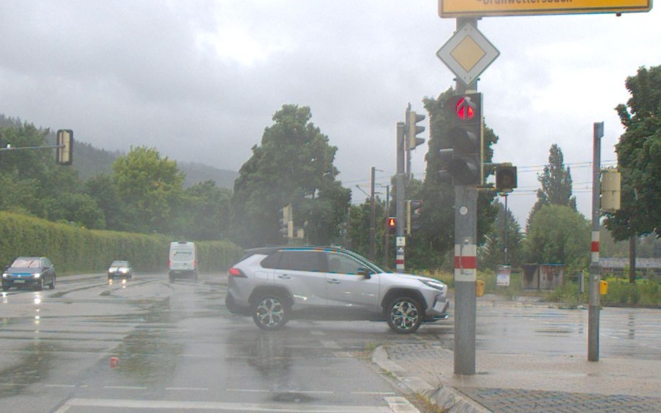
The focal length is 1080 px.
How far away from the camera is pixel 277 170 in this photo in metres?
59.6

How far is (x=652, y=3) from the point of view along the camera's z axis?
13.8 m

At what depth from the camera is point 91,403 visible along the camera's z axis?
1066 centimetres

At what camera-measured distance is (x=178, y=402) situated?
434 inches

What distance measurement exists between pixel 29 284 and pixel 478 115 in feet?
73.2

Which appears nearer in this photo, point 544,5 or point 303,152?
point 544,5

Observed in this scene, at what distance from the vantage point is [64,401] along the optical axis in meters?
11.0

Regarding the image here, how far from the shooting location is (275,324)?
21.9 meters

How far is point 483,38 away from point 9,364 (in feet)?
25.3

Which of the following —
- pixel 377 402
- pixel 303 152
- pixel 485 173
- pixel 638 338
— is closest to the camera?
pixel 638 338

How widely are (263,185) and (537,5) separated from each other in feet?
150

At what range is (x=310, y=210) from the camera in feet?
191

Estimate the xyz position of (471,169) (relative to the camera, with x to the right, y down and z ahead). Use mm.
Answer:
(6682, -1656, 52570)

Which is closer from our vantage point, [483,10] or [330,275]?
[483,10]

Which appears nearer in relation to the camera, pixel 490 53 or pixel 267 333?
pixel 490 53

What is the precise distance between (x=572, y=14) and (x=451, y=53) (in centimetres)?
155

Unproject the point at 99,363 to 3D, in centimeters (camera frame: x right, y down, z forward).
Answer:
(-325, 210, 1501)

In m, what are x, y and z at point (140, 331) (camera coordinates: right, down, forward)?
(-3.84, 2.41, 21.72)

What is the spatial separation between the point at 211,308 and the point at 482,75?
9.62 meters

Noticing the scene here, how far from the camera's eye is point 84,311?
96.1 ft

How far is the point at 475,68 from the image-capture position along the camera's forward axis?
46.2ft

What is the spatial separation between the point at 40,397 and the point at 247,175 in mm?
59439

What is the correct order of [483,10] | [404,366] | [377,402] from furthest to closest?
[404,366], [483,10], [377,402]
